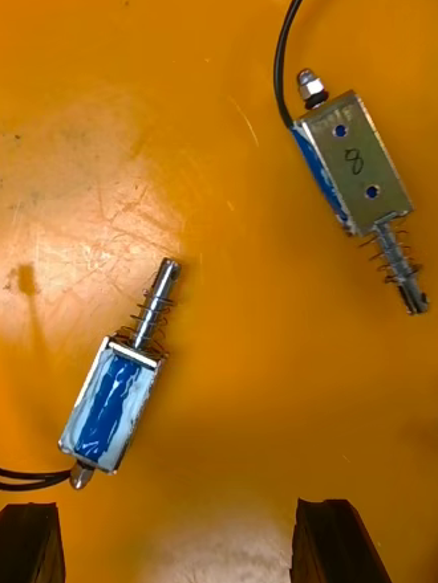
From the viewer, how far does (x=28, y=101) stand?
128 millimetres

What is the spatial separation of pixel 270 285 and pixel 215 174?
0.03 metres

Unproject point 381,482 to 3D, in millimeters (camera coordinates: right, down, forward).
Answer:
(42, 50, 141)

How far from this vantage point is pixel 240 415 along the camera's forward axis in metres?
0.14

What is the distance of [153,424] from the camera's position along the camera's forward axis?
0.458ft

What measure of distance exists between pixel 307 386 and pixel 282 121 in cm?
6.7

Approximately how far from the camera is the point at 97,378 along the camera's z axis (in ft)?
0.41

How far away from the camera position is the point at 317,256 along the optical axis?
13.2 centimetres

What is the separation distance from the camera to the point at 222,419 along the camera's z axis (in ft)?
0.46

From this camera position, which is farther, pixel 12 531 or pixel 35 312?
pixel 35 312

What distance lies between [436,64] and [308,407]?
0.09m

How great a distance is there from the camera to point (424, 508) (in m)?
0.14

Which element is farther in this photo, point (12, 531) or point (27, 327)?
point (27, 327)

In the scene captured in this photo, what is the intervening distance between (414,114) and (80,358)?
0.342 feet

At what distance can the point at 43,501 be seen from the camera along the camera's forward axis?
0.472 feet

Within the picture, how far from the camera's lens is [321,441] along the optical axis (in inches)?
5.48

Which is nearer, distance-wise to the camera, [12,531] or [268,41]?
[12,531]

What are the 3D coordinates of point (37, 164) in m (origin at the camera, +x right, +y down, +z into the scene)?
(-0.047, -0.033, 0.131)

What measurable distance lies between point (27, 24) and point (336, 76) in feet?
0.26

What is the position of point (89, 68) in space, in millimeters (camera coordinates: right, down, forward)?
(-33, -56, 127)

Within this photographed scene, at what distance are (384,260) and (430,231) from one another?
0.02 m
